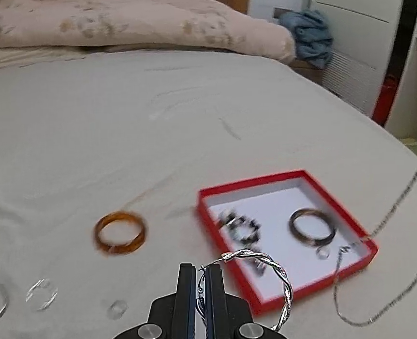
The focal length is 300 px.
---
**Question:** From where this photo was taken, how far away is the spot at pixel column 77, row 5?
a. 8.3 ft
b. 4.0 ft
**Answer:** b.

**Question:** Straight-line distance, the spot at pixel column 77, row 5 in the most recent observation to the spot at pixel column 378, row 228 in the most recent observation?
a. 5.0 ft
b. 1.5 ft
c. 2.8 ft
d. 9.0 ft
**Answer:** a.

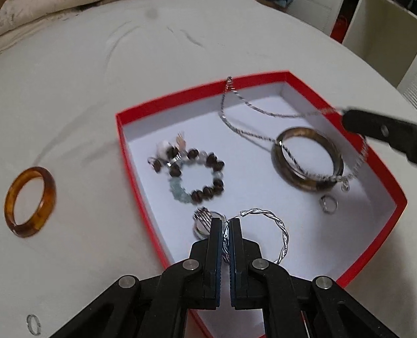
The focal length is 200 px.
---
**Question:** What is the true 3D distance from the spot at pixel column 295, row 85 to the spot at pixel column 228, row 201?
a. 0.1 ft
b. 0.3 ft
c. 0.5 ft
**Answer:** c.

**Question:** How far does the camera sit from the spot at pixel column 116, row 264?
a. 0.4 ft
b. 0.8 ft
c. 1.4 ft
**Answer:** a.

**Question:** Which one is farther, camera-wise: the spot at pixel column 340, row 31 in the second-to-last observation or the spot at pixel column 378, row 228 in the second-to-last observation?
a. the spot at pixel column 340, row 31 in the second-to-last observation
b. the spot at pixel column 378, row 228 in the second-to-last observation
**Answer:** a.

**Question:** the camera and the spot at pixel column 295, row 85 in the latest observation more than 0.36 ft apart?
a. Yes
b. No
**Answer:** a.

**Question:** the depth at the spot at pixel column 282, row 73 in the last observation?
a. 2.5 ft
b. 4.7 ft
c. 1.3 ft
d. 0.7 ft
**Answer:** d.

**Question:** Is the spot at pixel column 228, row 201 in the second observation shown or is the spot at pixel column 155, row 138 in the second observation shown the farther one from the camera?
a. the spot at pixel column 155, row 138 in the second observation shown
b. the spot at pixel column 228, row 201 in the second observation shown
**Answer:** a.

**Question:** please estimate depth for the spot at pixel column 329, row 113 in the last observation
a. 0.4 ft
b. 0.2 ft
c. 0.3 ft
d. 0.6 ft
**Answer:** d.

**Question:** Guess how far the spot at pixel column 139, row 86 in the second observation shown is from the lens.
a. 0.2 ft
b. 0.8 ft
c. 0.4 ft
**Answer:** b.

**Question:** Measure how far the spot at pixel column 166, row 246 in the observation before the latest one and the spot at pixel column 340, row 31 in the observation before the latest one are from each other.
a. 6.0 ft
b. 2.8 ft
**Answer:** a.

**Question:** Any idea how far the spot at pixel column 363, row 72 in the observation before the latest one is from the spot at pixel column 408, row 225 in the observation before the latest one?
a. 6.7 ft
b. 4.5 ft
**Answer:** b.

